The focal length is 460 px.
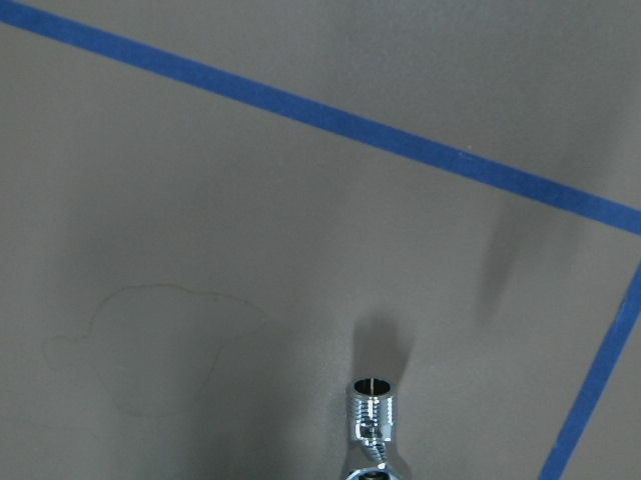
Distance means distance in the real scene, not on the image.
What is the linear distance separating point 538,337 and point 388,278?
2.89 inches

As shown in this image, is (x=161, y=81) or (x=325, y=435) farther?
(x=325, y=435)

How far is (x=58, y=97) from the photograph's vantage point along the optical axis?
0.200m

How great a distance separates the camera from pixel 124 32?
0.194 meters

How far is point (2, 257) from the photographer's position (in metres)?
0.214

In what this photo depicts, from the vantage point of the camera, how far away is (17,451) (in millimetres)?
231

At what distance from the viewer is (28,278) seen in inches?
8.46

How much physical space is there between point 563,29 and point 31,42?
0.730 ft

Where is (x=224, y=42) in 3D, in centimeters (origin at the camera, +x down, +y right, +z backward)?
(-8.2, -4.0, -19.3)

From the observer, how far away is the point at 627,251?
0.658ft

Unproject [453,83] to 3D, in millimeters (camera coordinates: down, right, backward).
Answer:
(-65, 55, -192)

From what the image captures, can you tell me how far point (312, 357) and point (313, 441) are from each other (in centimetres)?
4.3

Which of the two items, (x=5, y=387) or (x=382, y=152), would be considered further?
(x=5, y=387)

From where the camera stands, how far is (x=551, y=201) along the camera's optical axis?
0.198 meters

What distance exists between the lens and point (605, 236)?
20.0 cm

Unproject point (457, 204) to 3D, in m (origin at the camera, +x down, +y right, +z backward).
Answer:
(-0.015, 0.059, -0.201)

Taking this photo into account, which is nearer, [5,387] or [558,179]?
[558,179]

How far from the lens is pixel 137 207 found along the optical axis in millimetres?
207

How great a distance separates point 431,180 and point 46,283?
0.182 meters

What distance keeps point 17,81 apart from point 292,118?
0.397ft

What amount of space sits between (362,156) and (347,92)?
0.090ft
